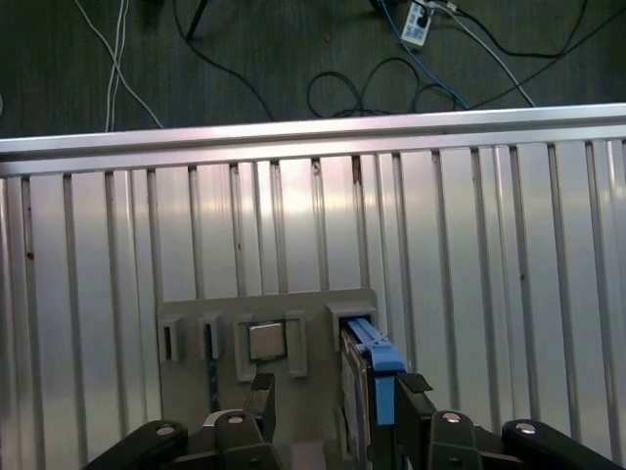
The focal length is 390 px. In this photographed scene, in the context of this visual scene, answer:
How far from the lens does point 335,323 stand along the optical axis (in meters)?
0.33

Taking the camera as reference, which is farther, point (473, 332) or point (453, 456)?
point (473, 332)

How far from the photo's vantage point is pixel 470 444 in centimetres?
9.6

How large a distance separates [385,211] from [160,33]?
3.860 feet

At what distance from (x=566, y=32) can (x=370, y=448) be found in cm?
156.7

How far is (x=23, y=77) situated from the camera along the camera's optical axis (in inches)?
47.34

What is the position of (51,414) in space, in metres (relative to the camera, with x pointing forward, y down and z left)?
(0.364, 0.166, 0.246)

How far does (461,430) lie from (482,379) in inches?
12.57

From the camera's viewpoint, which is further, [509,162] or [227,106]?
[227,106]

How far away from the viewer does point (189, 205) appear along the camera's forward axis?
37.5 centimetres

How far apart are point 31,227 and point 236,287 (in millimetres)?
205

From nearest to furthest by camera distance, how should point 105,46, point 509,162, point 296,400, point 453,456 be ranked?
point 453,456 < point 296,400 < point 509,162 < point 105,46

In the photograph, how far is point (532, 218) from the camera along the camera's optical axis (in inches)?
15.31

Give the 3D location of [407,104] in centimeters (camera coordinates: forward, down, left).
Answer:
(124.3, -43.4, -31.1)

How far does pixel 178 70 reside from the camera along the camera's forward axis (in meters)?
1.21

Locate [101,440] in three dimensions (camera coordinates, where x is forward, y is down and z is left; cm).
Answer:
(36.4, 19.0, 19.9)

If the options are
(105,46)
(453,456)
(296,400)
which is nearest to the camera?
(453,456)

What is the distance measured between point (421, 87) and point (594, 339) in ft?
3.43

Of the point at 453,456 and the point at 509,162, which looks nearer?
the point at 453,456

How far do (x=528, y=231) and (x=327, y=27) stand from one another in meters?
1.09

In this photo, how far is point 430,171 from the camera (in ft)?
1.27

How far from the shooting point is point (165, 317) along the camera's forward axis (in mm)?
358

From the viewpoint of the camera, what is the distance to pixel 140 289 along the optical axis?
14.65 inches
